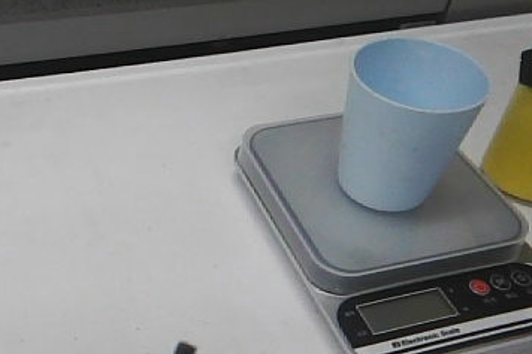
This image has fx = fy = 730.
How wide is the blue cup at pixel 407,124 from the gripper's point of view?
about 2.6 inches
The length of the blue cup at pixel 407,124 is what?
about 4.0 inches
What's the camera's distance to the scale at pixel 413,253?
about 16.8 inches
